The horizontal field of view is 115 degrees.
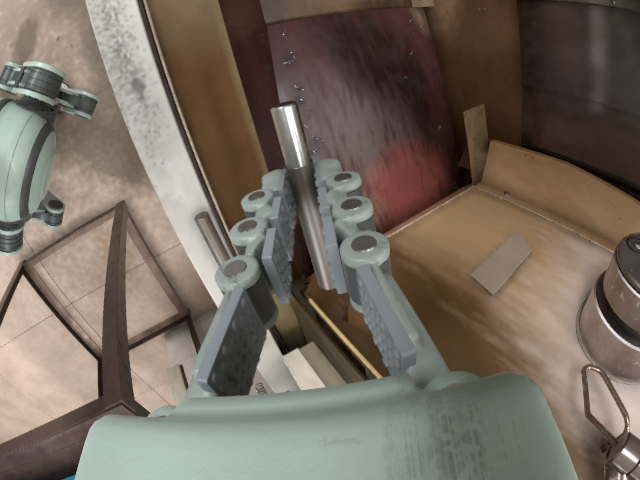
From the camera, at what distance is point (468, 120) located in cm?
49.3

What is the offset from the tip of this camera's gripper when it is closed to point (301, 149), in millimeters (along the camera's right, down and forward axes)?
(-2, -23, -6)

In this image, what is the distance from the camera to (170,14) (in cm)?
25.6

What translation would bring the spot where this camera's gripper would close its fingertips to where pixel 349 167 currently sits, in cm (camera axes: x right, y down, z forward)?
(6.7, -13.0, 49.1)

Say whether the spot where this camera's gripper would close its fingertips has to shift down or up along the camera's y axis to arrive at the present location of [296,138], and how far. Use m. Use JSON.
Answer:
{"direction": "up", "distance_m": 0.028}

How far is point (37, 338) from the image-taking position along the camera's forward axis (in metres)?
0.88

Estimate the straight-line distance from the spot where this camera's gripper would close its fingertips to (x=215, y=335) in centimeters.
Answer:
8.6

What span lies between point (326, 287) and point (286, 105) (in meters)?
0.11

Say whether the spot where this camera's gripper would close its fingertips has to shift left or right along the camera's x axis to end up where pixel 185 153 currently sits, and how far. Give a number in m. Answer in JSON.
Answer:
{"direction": "left", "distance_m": 0.105}

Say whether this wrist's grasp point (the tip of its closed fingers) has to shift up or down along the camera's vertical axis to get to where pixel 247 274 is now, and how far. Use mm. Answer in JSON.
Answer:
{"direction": "down", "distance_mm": 28}

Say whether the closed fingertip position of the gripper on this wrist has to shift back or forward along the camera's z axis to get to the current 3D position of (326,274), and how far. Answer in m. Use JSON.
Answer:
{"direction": "forward", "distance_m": 0.036}

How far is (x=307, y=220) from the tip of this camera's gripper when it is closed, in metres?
0.02

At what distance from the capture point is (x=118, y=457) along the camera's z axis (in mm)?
37

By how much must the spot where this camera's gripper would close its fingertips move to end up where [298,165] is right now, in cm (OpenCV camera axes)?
(-0.3, -1.7, -0.2)

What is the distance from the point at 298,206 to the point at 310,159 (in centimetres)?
2.5

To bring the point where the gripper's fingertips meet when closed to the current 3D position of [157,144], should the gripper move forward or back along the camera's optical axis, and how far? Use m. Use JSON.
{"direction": "forward", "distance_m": 0.079}

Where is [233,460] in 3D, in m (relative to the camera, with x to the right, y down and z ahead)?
(-0.012, 0.031, 0.036)

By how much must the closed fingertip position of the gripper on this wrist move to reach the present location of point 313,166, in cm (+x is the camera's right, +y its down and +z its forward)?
(0.4, -1.7, 0.3)

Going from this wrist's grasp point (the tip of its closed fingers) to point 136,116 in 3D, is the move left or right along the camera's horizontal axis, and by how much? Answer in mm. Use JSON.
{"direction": "left", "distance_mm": 137}
